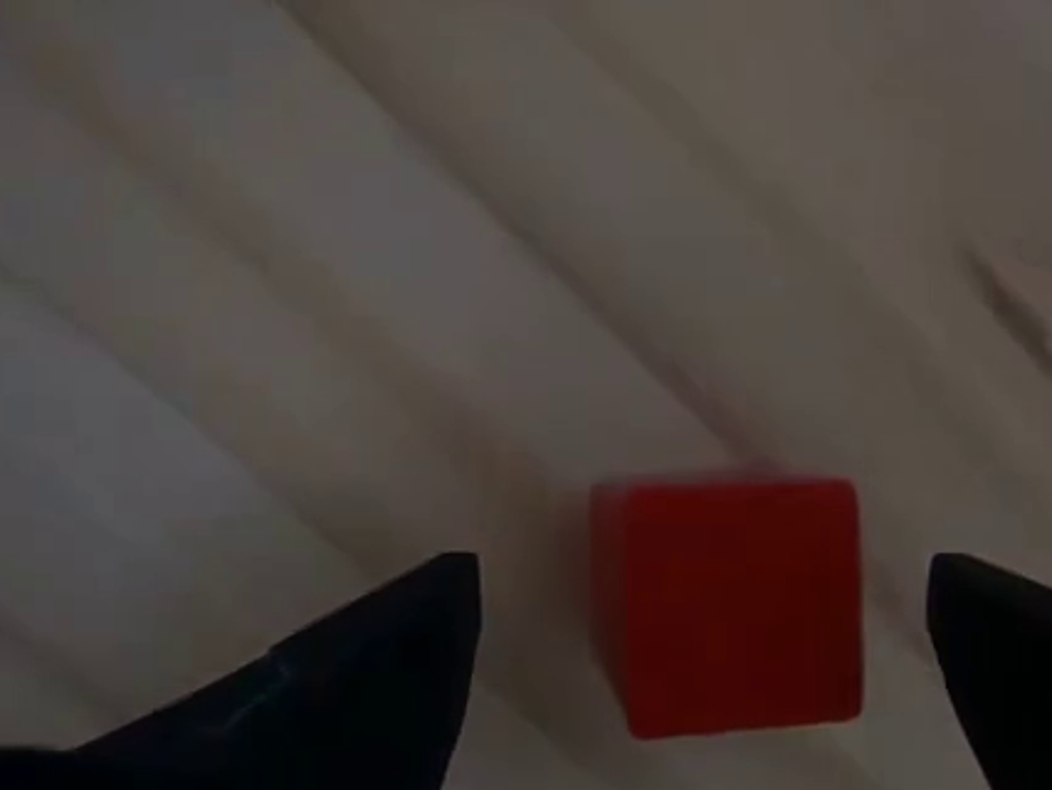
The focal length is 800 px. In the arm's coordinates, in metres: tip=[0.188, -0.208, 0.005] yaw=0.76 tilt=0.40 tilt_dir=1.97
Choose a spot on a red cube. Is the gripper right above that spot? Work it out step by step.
Red cube: at (729, 606)
Spot straight below the gripper: (711, 582)
Gap right in the image ≈ -0.004 m
Gap up in the image ≈ 0.001 m
Image right, in the arm's axes = (cos(yaw), sin(yaw)) = (cos(0.76), sin(0.76)) = (0.725, 0.689)
Image up, in the arm's axes = (-sin(yaw), cos(yaw)) = (-0.689, 0.725)
Move = gap right * image right + gap up * image up = -0.004 * (0.725, 0.689) + 0.001 * (-0.689, 0.725) = (-0.004, -0.002) m
Target = tip + move = (0.188, -0.208) + (-0.004, -0.002) = (0.184, -0.210) m
Length of the move = sqrt((-0.004)^2 + (-0.002)^2) = 0.004 m
Lined up (within 0.02 m)? 0.004 < 0.02, so yes
